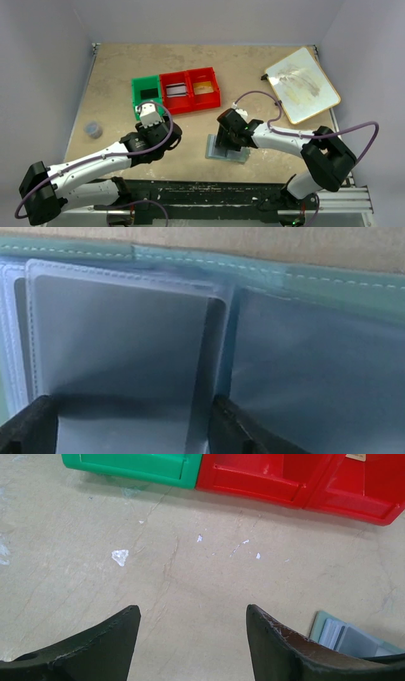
Q1. Is the small grey-green bifold card holder @ (364, 292) less than 10 centimetres from where the fingers end? (Y/N)
A1. Y

